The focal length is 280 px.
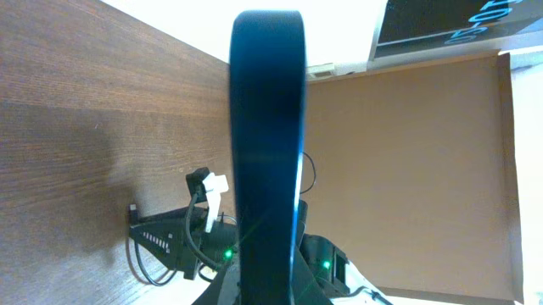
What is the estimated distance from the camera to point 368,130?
101.8 cm

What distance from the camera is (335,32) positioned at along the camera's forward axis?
1.931 ft

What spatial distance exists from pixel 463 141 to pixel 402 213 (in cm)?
32.1

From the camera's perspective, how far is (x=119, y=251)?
366 mm

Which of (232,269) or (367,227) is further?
(367,227)

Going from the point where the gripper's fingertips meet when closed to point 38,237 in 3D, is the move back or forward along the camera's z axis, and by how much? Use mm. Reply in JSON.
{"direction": "forward", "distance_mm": 181}

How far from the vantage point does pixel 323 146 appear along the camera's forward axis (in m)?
1.075

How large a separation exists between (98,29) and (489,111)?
109.0cm

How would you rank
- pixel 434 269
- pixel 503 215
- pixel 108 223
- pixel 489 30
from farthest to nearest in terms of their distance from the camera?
pixel 434 269 > pixel 503 215 > pixel 489 30 > pixel 108 223

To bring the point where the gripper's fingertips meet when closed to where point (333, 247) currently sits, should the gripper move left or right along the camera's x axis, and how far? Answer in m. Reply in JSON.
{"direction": "right", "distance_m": 0.087}

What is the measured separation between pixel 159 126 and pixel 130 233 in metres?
0.179

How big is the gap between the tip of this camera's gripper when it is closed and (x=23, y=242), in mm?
298

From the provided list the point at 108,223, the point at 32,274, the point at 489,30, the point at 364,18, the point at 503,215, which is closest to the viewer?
the point at 32,274

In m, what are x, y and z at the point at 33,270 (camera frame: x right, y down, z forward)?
(-0.237, 0.117, 0.271)

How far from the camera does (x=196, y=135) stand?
566 mm

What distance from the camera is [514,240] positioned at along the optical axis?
885 millimetres

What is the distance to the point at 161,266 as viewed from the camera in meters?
0.437

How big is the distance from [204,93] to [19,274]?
433 millimetres

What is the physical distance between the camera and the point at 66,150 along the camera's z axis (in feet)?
1.017

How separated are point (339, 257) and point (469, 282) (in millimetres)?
872

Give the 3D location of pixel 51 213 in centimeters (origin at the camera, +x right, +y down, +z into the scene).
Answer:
(-23.4, 6.5, 28.9)

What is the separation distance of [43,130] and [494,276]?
125.6 centimetres

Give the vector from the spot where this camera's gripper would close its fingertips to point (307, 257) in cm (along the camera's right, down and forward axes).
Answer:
(4.8, 10.4, 26.9)

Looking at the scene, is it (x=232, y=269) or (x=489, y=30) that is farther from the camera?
(x=489, y=30)

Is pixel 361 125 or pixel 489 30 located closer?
pixel 489 30

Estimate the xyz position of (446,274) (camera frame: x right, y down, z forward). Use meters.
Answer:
(0.620, 0.433, 0.968)

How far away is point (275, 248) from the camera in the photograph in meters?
0.054
